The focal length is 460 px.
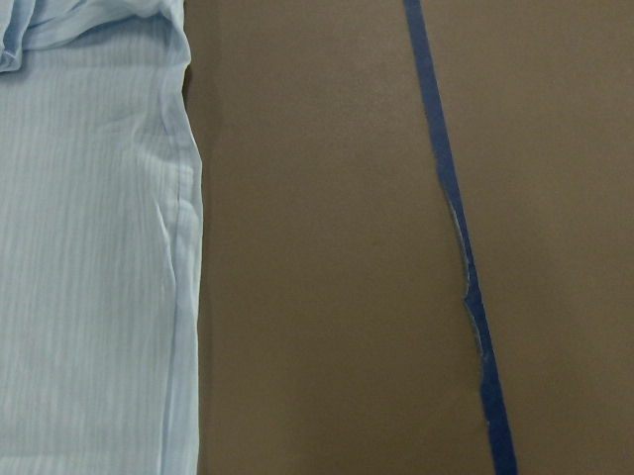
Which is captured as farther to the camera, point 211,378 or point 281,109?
point 281,109

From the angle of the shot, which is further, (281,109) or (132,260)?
(281,109)

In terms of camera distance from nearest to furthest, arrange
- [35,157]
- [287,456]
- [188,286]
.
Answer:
[287,456]
[188,286]
[35,157]

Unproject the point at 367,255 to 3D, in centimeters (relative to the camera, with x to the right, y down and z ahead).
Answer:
(2.5, 1.0, 23.3)

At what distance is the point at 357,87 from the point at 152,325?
0.17 meters

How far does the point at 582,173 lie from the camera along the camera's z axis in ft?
0.78

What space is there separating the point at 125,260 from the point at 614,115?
273 millimetres

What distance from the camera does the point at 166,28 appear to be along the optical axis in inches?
11.03

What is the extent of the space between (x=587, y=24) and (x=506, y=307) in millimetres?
177

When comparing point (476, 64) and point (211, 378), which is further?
point (476, 64)

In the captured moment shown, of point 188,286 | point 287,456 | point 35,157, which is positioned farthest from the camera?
point 35,157

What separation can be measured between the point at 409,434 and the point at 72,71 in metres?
0.28

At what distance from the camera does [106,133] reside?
26.3 centimetres

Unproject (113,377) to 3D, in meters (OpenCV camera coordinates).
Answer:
(-0.099, 0.068, 0.221)

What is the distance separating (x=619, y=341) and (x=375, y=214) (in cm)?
12.9

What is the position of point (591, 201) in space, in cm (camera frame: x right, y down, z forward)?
(14.0, -1.8, 23.4)

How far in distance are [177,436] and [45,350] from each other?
8.1 cm

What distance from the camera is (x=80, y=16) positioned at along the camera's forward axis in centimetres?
28.2

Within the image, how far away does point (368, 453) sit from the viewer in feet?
0.68

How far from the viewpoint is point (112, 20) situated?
0.917 feet

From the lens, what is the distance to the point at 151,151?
0.26 m

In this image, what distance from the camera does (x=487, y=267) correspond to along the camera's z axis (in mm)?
227

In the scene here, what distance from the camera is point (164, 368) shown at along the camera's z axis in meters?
0.22
